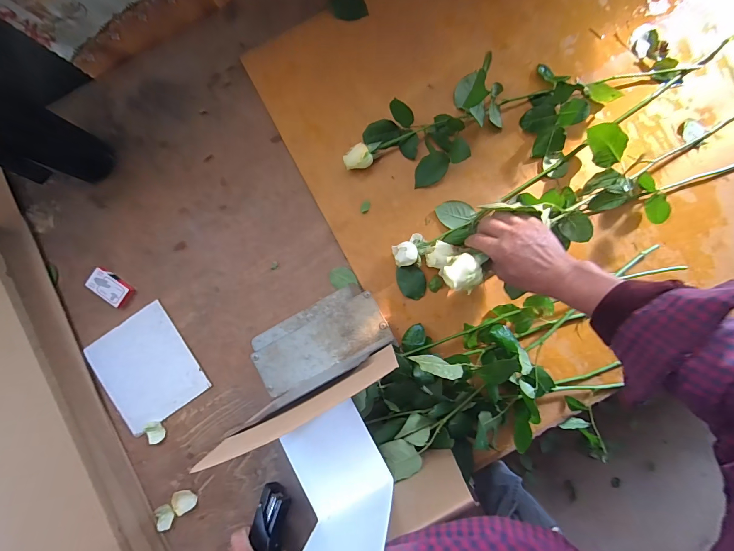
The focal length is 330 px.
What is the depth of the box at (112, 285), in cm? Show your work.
Edges: (90, 273), (128, 301)
Real size ~ 8.0 cm
Size in the image = sqrt((128 - 90)**2 + (301 - 273)**2) = 47 px
Depth = focal length * real size / size in the image = 330 * 8.0 / 47 = 56.2 cm
